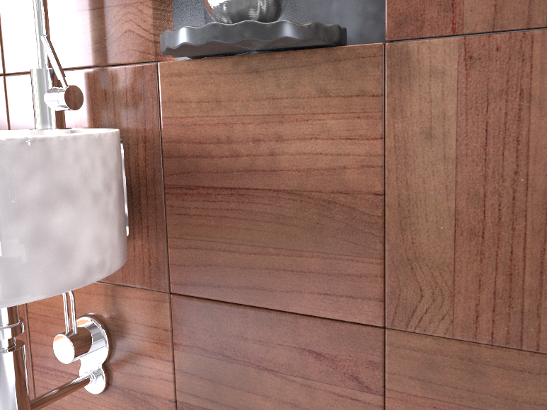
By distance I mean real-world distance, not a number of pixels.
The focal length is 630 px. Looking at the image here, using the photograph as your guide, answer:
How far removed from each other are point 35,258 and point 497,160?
0.47 metres

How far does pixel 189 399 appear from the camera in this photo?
888 millimetres

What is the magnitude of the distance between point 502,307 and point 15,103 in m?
0.77

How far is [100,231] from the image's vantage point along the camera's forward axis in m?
0.70

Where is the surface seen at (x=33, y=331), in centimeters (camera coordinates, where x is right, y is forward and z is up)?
(-40, 105, -21)

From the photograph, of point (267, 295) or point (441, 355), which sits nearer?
point (441, 355)

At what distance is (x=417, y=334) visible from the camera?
70 centimetres

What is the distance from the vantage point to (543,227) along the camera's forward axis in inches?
24.2

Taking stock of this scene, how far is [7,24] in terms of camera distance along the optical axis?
968 millimetres

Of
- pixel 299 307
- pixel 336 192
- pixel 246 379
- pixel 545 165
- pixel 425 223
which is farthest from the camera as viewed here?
pixel 246 379

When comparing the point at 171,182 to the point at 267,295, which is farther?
the point at 171,182

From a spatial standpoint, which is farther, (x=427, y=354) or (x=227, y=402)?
(x=227, y=402)

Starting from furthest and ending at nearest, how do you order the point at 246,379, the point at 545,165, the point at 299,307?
the point at 246,379
the point at 299,307
the point at 545,165

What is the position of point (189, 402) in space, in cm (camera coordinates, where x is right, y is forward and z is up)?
(-12, 89, -28)

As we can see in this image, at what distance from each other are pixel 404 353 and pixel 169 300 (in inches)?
13.5

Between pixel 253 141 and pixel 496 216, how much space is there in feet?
0.97

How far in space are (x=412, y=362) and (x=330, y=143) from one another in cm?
26

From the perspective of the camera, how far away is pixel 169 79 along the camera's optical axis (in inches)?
32.4

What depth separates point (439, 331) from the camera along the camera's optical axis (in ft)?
2.24

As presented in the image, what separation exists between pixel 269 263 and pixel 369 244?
0.14 metres

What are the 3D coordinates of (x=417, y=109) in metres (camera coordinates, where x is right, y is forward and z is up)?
(0.15, 0.66, 0.10)

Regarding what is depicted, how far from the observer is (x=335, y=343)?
0.75 meters

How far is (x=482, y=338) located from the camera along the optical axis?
0.66 meters
